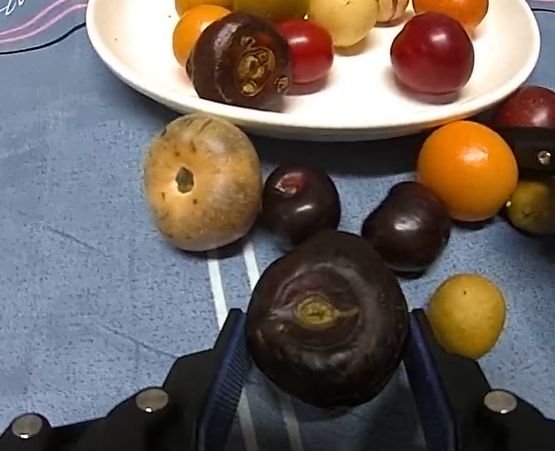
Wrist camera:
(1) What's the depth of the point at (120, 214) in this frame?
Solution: I'd say 165 millimetres.
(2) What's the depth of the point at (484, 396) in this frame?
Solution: I'd say 75 millimetres.
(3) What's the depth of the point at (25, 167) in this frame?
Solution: I'd say 176 millimetres.
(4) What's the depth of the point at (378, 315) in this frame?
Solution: I'd say 107 millimetres.
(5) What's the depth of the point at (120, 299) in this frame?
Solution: I'd say 145 millimetres.
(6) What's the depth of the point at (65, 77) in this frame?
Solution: I'd say 209 millimetres.
